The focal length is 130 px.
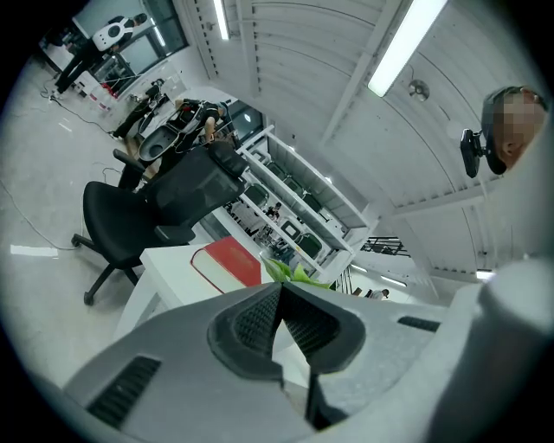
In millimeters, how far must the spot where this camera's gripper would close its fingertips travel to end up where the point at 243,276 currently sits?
218

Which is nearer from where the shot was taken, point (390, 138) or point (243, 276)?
point (243, 276)

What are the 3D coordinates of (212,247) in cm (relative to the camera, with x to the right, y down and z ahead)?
(-16.0, 6.7, 29.2)

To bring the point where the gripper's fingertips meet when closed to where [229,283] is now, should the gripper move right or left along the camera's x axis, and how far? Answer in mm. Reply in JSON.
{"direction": "left", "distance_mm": 113}

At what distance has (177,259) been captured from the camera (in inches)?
8.59

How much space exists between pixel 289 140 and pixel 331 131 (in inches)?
187.24

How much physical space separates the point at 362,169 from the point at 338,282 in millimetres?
4865

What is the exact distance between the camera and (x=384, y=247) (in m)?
4.310

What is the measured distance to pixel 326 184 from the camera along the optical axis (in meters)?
1.567

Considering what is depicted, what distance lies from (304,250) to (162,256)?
4.862 ft

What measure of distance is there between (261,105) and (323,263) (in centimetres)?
340.5

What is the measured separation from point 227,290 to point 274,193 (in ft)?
6.281

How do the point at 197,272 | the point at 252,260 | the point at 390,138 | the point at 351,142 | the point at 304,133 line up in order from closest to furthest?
1. the point at 197,272
2. the point at 252,260
3. the point at 390,138
4. the point at 351,142
5. the point at 304,133

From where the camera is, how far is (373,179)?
6.777ft

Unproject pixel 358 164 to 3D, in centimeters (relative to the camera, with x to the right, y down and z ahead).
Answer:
(147.2, -101.1, 209.0)

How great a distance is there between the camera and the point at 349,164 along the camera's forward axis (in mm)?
2153

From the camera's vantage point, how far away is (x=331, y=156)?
2.168 m

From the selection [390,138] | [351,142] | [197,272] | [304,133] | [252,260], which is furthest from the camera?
[304,133]

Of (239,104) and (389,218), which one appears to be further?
(239,104)

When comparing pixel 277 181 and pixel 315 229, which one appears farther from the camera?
pixel 315 229

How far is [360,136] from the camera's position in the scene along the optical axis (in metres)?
1.620

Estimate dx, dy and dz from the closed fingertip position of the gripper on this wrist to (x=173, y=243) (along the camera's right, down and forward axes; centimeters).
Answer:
(-39.0, 3.4, 28.4)

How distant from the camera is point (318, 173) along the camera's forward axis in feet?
5.106

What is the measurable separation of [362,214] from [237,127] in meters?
6.019

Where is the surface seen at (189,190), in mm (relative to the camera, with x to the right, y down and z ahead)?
(-575, -184, 730)

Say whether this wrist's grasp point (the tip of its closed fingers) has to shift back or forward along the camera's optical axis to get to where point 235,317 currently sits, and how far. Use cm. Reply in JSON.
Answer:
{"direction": "back", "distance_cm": 4.7}

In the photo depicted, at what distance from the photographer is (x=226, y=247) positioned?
0.369 meters
